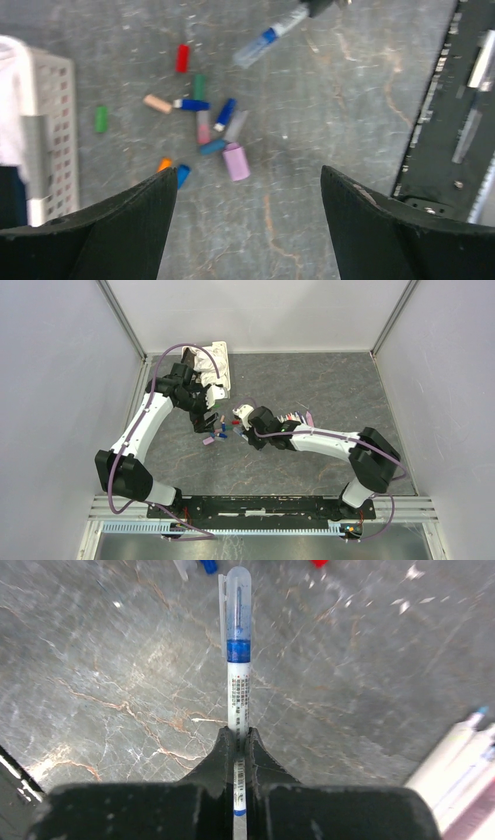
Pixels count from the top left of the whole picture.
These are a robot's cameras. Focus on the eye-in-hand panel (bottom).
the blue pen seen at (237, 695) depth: 13.4 centimetres.
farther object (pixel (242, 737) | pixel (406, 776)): Pixel (406, 776).
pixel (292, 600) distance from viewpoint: 20.6 centimetres.
